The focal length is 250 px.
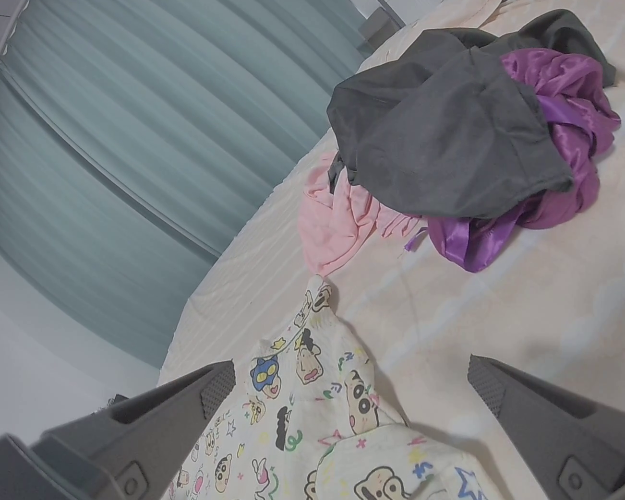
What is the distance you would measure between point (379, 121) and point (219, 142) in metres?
1.383

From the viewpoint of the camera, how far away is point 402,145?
0.175m

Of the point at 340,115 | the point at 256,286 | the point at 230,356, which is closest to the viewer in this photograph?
the point at 340,115

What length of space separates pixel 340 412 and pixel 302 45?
1608 millimetres

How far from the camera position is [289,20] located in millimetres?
1070

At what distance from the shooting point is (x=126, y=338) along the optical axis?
6.318ft

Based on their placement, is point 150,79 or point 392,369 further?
point 150,79

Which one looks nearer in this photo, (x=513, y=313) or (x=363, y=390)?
(x=513, y=313)

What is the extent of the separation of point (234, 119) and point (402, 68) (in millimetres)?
1280

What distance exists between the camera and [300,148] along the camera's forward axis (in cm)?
138.5

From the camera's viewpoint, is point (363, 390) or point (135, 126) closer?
point (363, 390)

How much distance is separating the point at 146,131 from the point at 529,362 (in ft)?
5.819

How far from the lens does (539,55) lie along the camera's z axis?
0.108 meters

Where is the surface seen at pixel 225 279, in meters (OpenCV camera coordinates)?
(-0.317, 0.108, 0.892)

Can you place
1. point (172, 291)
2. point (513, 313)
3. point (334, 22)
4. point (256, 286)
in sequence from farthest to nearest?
1. point (172, 291)
2. point (334, 22)
3. point (256, 286)
4. point (513, 313)

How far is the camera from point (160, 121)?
1.235 meters

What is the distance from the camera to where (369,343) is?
0.216 metres

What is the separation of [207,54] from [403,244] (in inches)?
59.42

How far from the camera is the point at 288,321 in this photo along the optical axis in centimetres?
35.9

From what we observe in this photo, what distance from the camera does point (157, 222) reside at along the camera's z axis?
4.987ft

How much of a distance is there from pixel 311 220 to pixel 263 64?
1.274 metres

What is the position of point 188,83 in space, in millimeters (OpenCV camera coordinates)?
(-715, -908, 1155)

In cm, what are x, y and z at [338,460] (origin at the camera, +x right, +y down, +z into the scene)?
(1.5, 15.4, 14.9)
